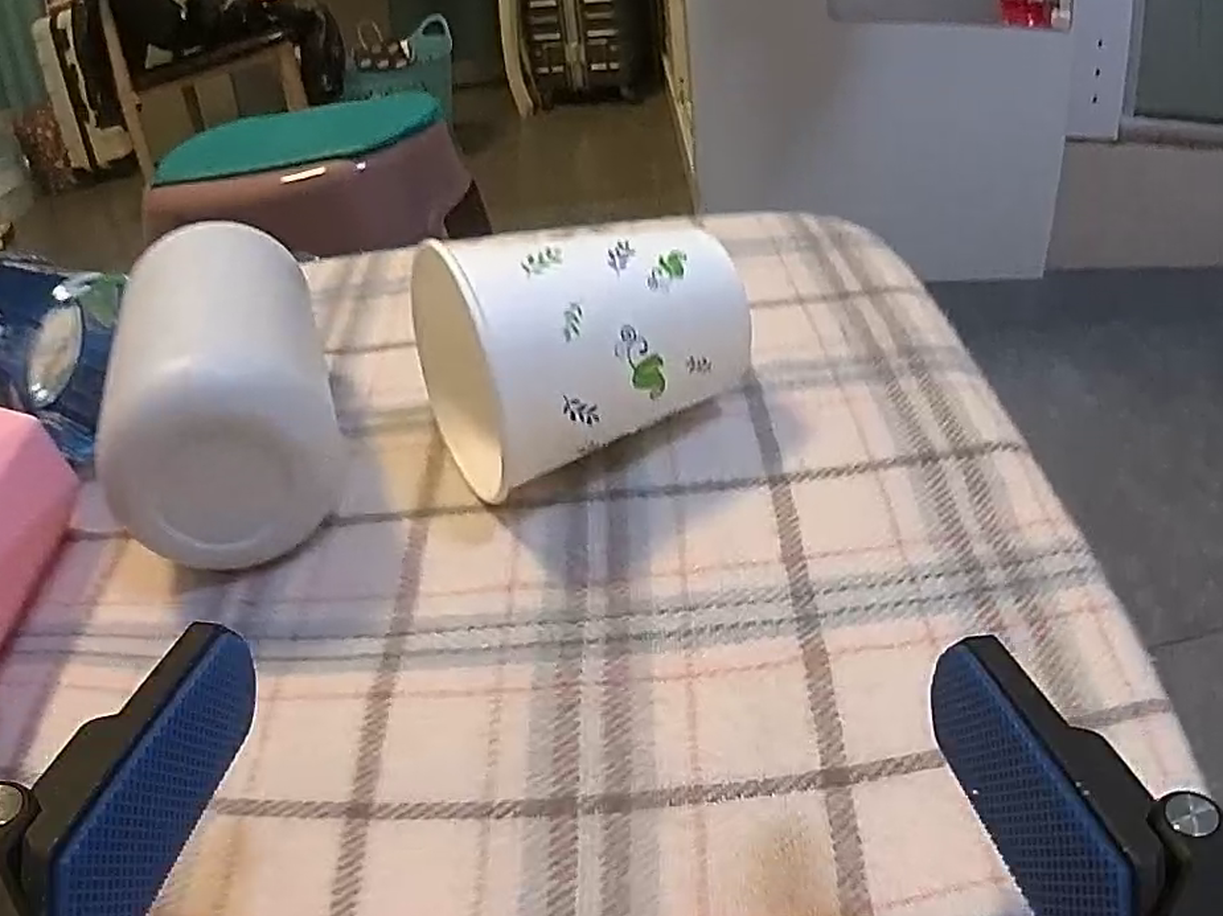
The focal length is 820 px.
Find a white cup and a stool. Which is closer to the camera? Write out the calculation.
White cup: at (557, 343), depth ≈ 19.6 cm
Stool: at (344, 176), depth ≈ 65.8 cm
Compare the depths: 19.6 < 65.8
Closer to the camera: white cup
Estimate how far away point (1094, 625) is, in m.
0.165
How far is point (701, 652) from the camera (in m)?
0.180
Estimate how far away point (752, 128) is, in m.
1.132
